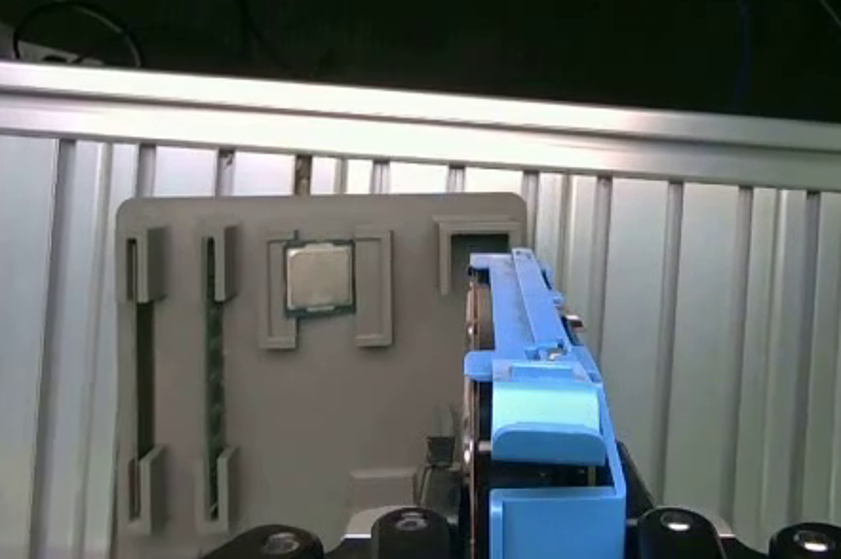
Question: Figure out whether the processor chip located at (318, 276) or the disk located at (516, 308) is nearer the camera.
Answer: disk

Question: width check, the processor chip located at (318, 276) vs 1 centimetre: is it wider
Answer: Yes

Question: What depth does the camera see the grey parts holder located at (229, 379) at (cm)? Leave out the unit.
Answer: 37.7

